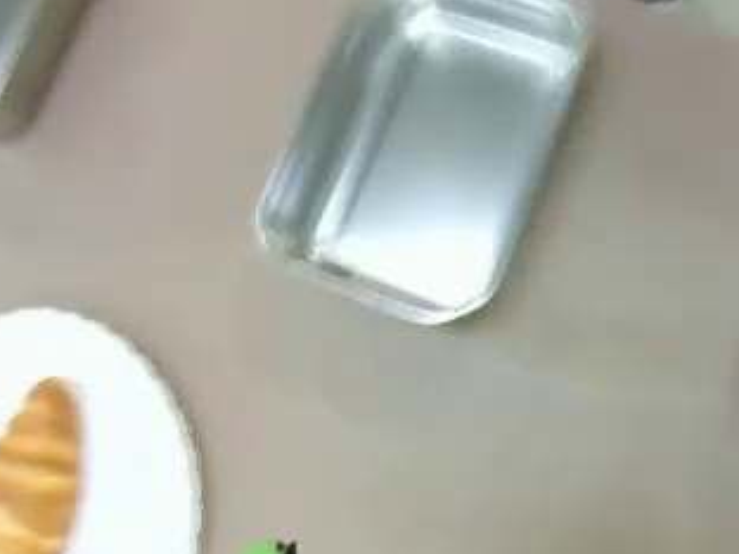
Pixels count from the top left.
The range from the camera to point (36, 159) is 54.8 centimetres.
The estimated distance from point (207, 114) to point (368, 545) is 27.3 centimetres.
Point (207, 114) sits 51.9 centimetres from the camera.
Point (368, 545) appears at a camera distance of 44.5 centimetres.
Of point (418, 140) and point (647, 443), the one in front from the camera's view is point (647, 443).
From the viewpoint of this photo, point (491, 178) is 46.1 centimetres away.
